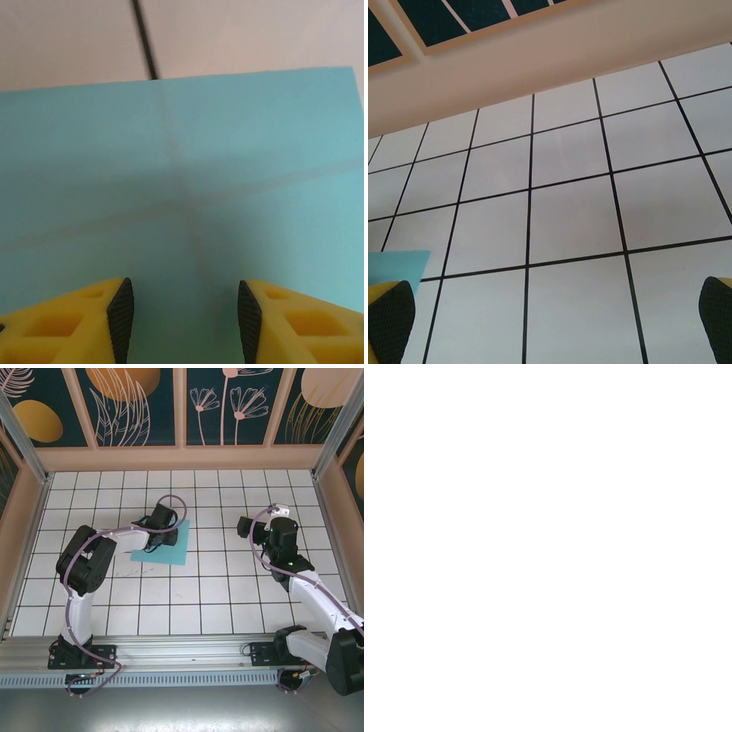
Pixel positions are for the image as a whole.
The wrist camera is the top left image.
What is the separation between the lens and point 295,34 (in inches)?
4.55

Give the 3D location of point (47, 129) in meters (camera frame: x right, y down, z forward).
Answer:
(-0.046, -0.018, 0.101)

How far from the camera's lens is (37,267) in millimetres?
94

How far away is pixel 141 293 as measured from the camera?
0.312ft

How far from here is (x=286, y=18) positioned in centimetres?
11.6

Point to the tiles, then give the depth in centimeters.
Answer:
(259, 30), 11.4 centimeters

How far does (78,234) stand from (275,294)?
6.2cm

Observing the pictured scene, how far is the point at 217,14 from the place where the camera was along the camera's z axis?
0.375ft

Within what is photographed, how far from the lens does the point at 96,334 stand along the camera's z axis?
0.061 metres

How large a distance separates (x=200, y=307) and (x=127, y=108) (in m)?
0.071

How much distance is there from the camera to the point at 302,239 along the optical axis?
102 mm

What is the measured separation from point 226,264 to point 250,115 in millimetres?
53

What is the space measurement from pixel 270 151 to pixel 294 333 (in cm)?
6.3

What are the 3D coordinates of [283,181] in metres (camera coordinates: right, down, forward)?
(0.036, 0.000, 0.105)

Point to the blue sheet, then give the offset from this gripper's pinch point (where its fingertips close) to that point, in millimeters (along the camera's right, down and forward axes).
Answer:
(243, 167), offset (20, -40, 11)

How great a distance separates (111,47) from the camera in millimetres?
108
